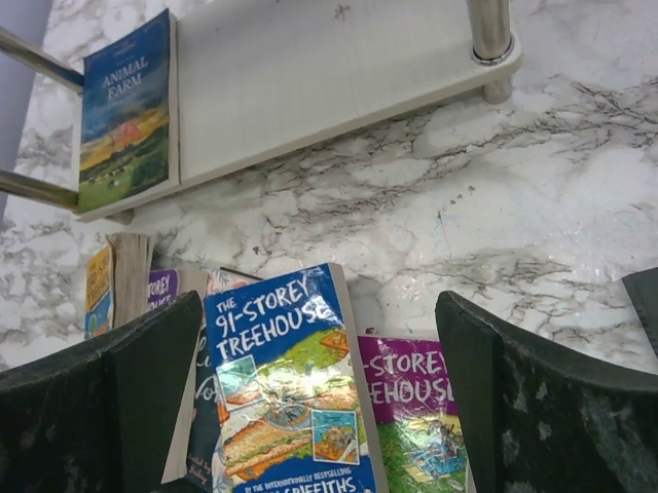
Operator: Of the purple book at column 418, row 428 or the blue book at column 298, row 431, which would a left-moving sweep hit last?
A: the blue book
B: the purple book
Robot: A
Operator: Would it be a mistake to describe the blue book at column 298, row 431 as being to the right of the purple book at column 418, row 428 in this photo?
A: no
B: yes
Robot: B
